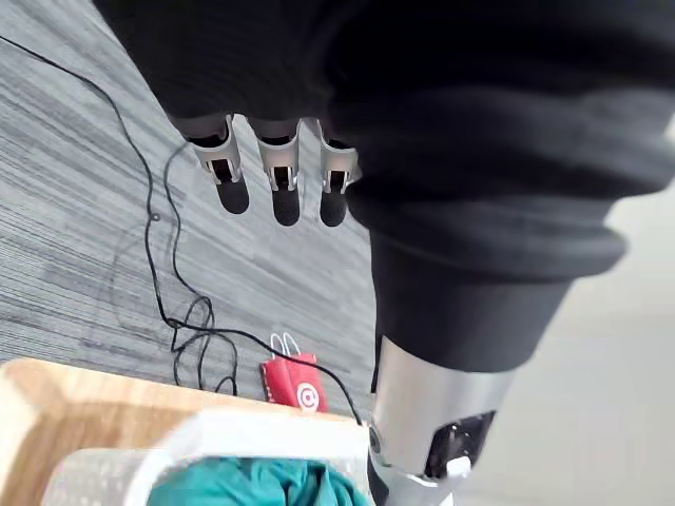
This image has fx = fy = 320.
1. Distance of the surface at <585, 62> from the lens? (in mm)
approx. 42 millimeters
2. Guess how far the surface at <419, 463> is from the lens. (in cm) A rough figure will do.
approx. 8 centimeters
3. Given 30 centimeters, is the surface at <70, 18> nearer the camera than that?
no
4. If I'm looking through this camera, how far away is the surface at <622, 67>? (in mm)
approx. 42 millimeters
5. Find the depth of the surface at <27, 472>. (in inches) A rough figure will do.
approx. 6 inches
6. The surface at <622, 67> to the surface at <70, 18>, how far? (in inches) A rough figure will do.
approx. 42 inches
